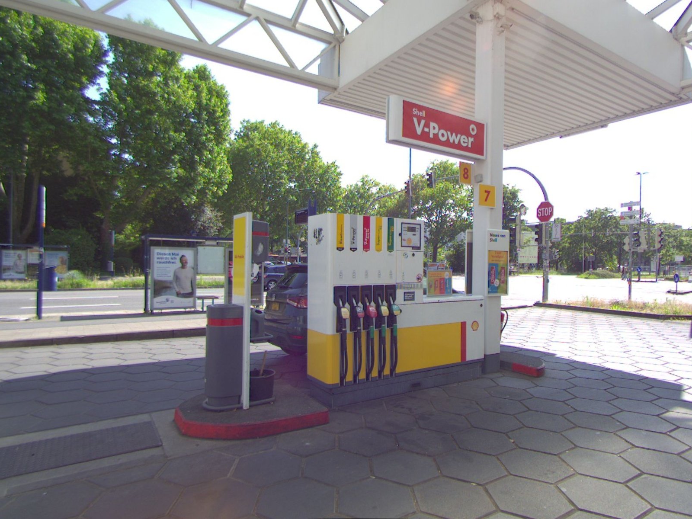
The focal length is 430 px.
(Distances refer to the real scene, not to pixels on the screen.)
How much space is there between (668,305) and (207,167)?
37.5 meters

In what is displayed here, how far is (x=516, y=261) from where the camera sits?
72.3 metres

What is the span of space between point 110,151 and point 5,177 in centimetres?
1184

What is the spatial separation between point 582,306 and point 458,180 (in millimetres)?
10030

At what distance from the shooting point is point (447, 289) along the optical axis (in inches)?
219

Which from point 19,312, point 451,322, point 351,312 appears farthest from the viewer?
point 19,312

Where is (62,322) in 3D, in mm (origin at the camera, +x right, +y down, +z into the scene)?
(-6728, 1446, 10409)

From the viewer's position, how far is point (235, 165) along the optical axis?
51487mm

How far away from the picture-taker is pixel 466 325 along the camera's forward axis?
540 centimetres

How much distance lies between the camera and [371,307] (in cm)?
452

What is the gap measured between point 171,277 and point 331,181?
46899 mm

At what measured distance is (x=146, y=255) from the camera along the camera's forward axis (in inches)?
520

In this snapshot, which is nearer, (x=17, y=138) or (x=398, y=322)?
(x=398, y=322)

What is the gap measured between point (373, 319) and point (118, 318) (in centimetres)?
888

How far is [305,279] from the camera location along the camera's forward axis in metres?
4.65

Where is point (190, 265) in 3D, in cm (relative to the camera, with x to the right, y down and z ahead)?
(-493, 19, 1372)

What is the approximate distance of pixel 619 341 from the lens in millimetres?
7839

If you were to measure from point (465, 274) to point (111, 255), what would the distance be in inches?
1503

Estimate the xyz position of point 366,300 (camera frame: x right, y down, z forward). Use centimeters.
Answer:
(23, 43, 458)

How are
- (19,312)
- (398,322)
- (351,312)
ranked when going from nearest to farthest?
1. (351,312)
2. (398,322)
3. (19,312)

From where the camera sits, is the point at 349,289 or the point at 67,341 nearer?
the point at 349,289

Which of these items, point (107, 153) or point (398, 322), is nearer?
point (398, 322)

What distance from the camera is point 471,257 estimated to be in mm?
5896
